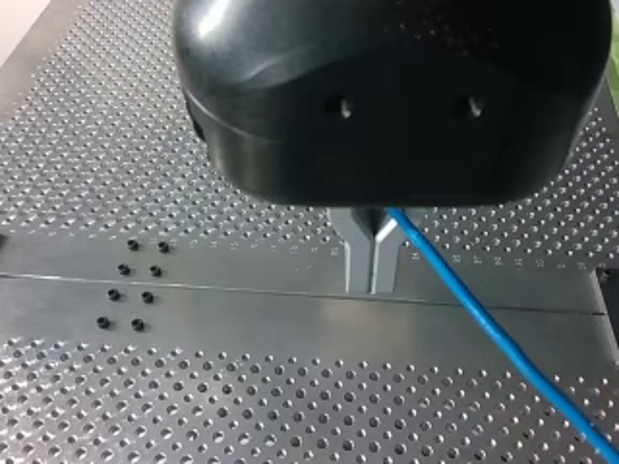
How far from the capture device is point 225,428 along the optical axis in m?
0.455

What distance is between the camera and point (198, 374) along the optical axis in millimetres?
488

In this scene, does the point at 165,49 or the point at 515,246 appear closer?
the point at 515,246

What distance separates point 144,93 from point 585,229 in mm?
541

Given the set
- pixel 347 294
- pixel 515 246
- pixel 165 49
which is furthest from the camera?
pixel 165 49

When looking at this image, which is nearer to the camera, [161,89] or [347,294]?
[347,294]

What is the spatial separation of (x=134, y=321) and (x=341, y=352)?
0.183 metres

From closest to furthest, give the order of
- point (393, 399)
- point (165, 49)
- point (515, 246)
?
point (393, 399) < point (515, 246) < point (165, 49)

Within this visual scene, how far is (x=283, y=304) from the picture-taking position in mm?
534

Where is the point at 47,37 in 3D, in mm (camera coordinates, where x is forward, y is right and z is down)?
(837, -362, -269)

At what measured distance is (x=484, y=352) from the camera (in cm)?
49.8

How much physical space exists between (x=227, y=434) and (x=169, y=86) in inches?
18.74

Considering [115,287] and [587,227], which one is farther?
[587,227]

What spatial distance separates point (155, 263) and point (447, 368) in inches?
11.29

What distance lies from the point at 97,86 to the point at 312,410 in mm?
518

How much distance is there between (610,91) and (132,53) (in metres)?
0.632

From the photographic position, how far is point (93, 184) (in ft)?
2.104

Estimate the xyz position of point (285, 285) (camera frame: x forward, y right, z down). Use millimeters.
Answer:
(549, -23, 50)

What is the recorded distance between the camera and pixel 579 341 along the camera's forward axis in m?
0.506

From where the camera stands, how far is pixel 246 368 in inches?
19.30

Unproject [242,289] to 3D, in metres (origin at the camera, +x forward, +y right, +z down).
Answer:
(0.545, -0.062, 0.053)

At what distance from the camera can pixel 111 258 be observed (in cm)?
57.1

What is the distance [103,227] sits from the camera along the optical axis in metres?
0.599
